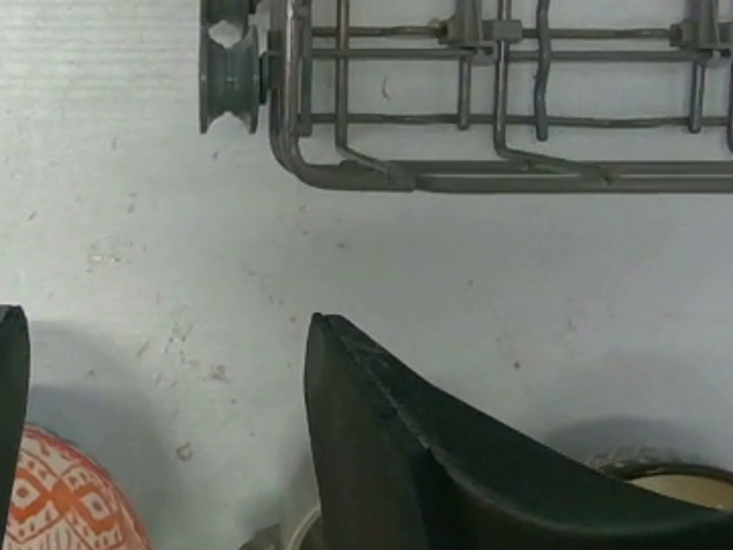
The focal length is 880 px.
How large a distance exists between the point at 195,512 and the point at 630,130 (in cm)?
21.7

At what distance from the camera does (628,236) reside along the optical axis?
35.4 centimetres

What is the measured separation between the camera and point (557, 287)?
35.2cm

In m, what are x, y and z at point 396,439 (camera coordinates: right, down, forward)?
(0.003, 0.016, 0.092)

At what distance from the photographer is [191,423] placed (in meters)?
0.336

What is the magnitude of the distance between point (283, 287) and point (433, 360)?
0.064m

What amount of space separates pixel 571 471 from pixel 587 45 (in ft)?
0.900

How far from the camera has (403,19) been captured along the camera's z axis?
0.320m

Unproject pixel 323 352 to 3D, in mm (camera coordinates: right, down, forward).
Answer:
(-7, 11, 130)

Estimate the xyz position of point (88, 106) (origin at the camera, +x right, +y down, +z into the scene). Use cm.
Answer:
(-10.0, -6.1, 30.4)

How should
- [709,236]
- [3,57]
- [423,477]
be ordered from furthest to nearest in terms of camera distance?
[709,236], [3,57], [423,477]

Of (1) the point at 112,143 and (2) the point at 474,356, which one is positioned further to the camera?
(2) the point at 474,356

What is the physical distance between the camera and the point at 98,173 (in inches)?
12.20

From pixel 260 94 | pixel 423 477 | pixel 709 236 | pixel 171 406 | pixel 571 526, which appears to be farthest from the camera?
pixel 709 236

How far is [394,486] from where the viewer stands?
0.091 meters

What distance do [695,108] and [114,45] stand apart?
0.691 ft

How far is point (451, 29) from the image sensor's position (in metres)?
0.317

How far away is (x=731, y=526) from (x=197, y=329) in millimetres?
295

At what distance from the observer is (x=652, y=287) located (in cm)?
35.9

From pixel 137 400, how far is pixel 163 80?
121 mm

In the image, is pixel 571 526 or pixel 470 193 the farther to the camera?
pixel 470 193

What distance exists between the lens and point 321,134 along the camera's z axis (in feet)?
1.059

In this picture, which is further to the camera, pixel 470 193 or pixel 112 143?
pixel 470 193
